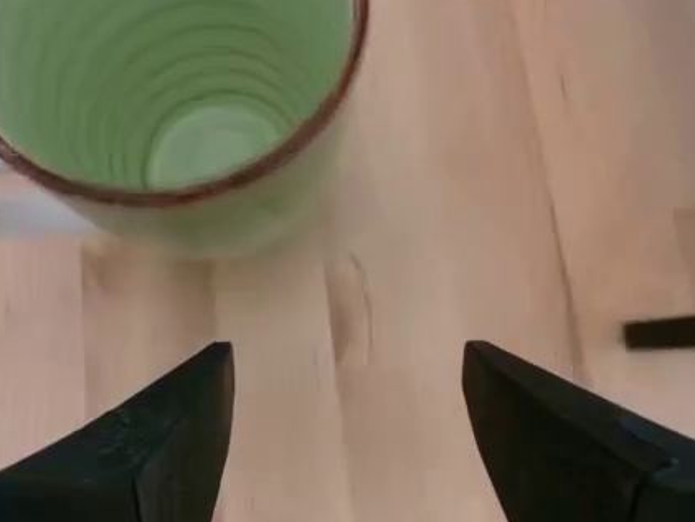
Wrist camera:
> what depth is the spot at pixel (652, 217) at
Roughly is fine.
It's 22cm away.
> The spot at pixel (459, 317) is how far from the camera? Roughly is fine.
It's roughly 20cm from the lens.
> What's the depth of the spot at pixel (119, 137) in this frame? Roughly is fine.
Roughly 18cm from the viewpoint.
